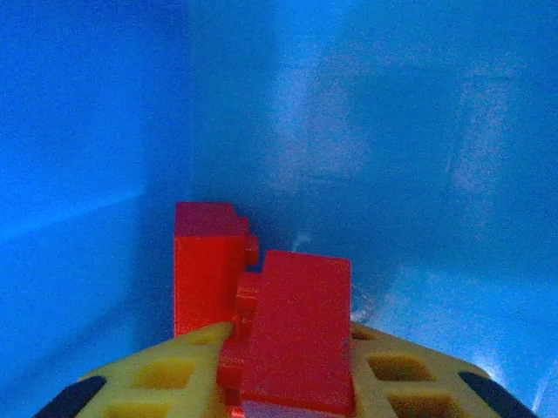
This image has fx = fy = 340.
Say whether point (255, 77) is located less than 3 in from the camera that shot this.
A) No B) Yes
A)
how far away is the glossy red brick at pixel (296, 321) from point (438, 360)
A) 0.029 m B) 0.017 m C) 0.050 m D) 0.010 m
A)
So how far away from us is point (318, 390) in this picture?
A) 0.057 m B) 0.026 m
A)
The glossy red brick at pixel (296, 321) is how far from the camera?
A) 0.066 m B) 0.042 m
A)
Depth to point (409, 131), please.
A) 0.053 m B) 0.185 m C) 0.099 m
C)
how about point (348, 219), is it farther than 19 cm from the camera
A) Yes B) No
B)
